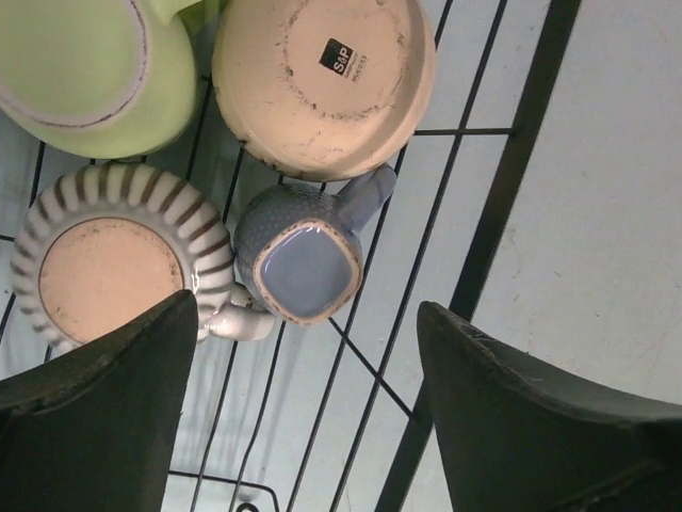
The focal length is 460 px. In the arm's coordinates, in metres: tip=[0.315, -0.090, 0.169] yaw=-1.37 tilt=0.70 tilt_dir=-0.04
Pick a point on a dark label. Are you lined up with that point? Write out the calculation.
Dark label: at (339, 53)
Where the gripper would land if it went straight down: (284, 278)
Error right in the image ≈ 0.021 m
Error up in the image ≈ 0.090 m
Image right, in the arm's axes = (cos(yaw), sin(yaw)) = (cos(-1.37), sin(-1.37)) = (0.199, -0.980)
Image up, in the arm's axes = (-sin(yaw), cos(yaw)) = (0.980, 0.199)
Move = error right * image right + error up * image up = 0.021 * (0.199, -0.980) + 0.090 * (0.980, 0.199) = (0.092, -0.003) m
Target = tip + move = (0.315, -0.090) + (0.092, -0.003) = (0.407, -0.093) m
Length of the move = sqrt(0.092^2 + (-0.003)^2) = 0.092 m
Lined up (within 0.02 m)? 0.092 >= 0.02, so no
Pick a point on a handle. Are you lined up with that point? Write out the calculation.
Handle: at (364, 194)
Where the gripper would land if it went straight down: (284, 278)
Error right in the image ≈ 0.041 m
Error up in the image ≈ 0.033 m
Image right, in the arm's axes = (cos(yaw), sin(yaw)) = (cos(-1.37), sin(-1.37)) = (0.199, -0.980)
Image up, in the arm's axes = (-sin(yaw), cos(yaw)) = (0.980, 0.199)
Move = error right * image right + error up * image up = 0.041 * (0.199, -0.980) + 0.033 * (0.980, 0.199) = (0.040, -0.034) m
Target = tip + move = (0.315, -0.090) + (0.040, -0.034) = (0.355, -0.124) m
Length of the move = sqrt(0.040^2 + (-0.034)^2) = 0.052 m
Lined up (within 0.02 m)? 0.052 >= 0.02, so no
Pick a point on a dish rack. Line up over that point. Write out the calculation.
Dish rack: at (298, 415)
Where the gripper would land if it went straight down: (284, 278)
Error right in the image ≈ 0.025 m
Error up in the image ≈ -0.135 m
Image right, in the arm's axes = (cos(yaw), sin(yaw)) = (cos(-1.37), sin(-1.37)) = (0.199, -0.980)
Image up, in the arm's axes = (-sin(yaw), cos(yaw)) = (0.980, 0.199)
Move = error right * image right + error up * image up = 0.025 * (0.199, -0.980) + (-0.135) * (0.980, 0.199) = (-0.127, -0.051) m
Target = tip + move = (0.315, -0.090) + (-0.127, -0.051) = (0.188, -0.141) m
Length of the move = sqrt((-0.127)^2 + (-0.051)^2) = 0.137 m
Lined up before the move (within 0.02 m)? 0.137 >= 0.02, so no
